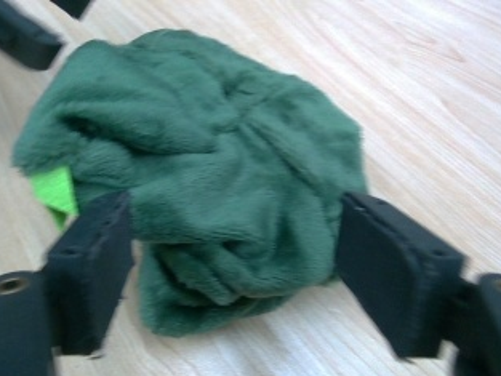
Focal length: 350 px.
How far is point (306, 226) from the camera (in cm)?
13.3
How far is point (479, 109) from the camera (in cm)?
23.1
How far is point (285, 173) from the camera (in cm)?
14.2
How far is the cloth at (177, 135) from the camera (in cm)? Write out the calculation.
True span ≈ 12.6 cm
Opposite edges: (100, 42), (303, 287)
Span in the image = sqrt((303 - 100)^2 + (287 - 42)^2) = 318 px
Distance = focal length * true span / span in the image = 350 * 12.6 / 318 = 13.9 cm
